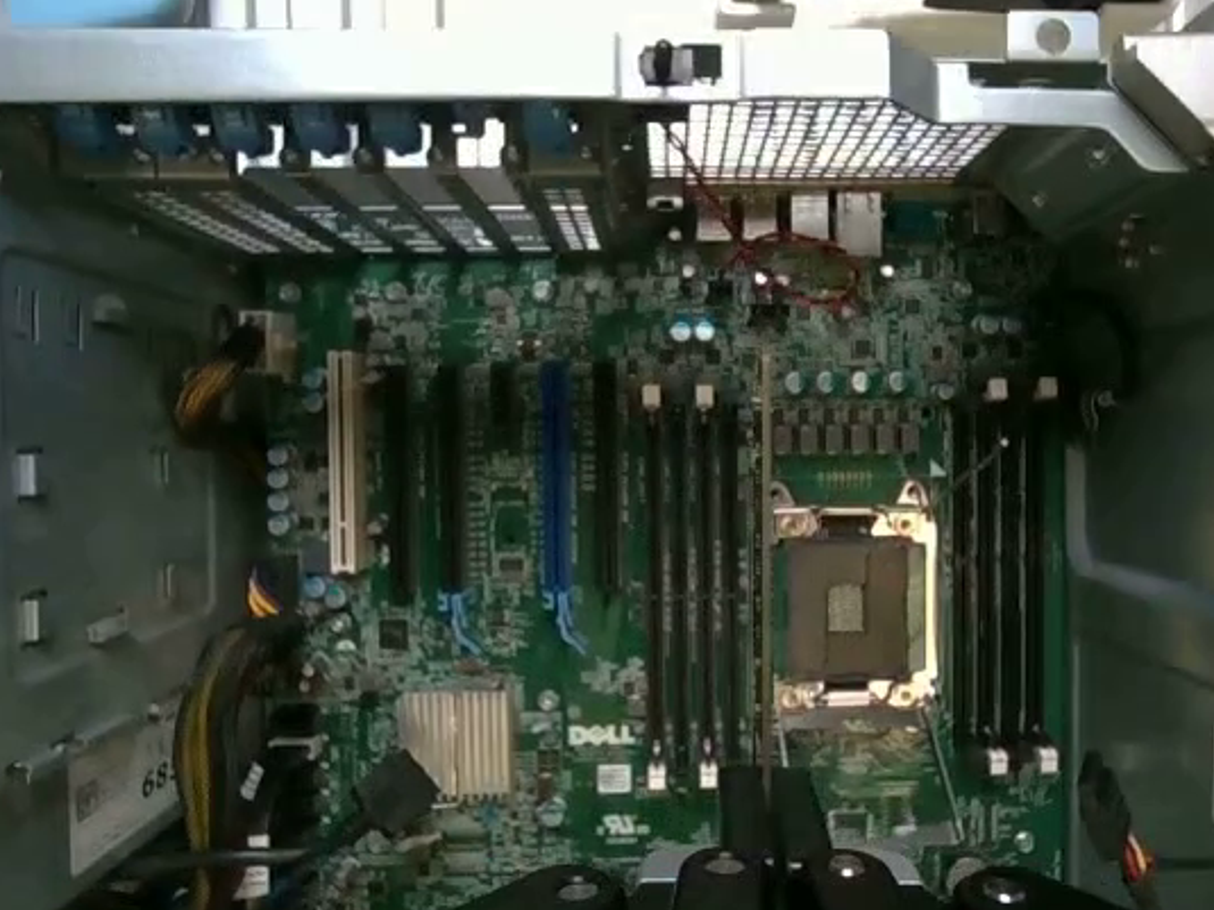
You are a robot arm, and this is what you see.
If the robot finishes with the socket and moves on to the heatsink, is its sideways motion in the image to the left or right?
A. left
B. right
A.
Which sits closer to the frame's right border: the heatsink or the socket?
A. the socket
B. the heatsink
A.
